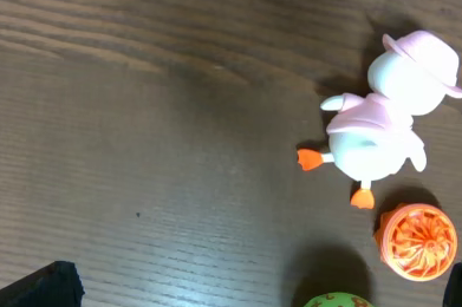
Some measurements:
Should the camera swing right or left to bring the duck toward the centre of the view? Right.
Which half of the photo could be discarded by mistake without losing the duck, right or left? Left.
